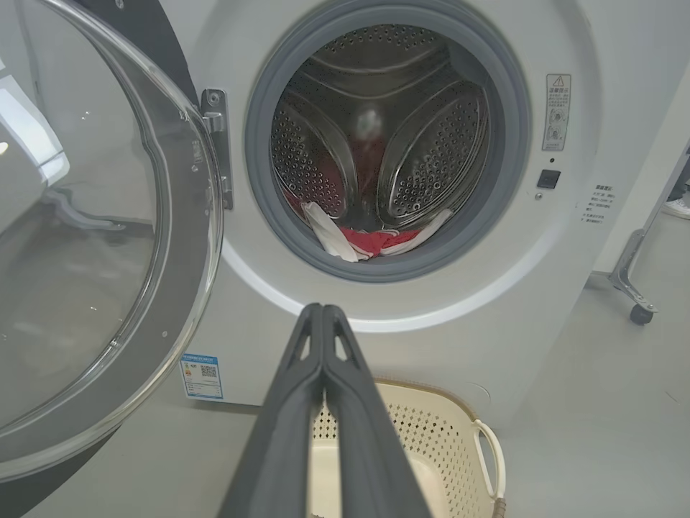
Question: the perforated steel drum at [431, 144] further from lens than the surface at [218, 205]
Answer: Yes.

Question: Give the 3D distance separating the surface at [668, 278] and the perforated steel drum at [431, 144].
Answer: 1163 millimetres.

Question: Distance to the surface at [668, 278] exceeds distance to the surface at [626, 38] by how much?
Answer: 957 millimetres.

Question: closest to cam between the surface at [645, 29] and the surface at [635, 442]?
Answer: The surface at [645, 29].

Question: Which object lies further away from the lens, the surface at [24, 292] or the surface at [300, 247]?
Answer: The surface at [300, 247].

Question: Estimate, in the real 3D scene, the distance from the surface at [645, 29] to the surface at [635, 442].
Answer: 690 millimetres.

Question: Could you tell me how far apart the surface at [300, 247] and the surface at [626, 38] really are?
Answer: 394 millimetres.

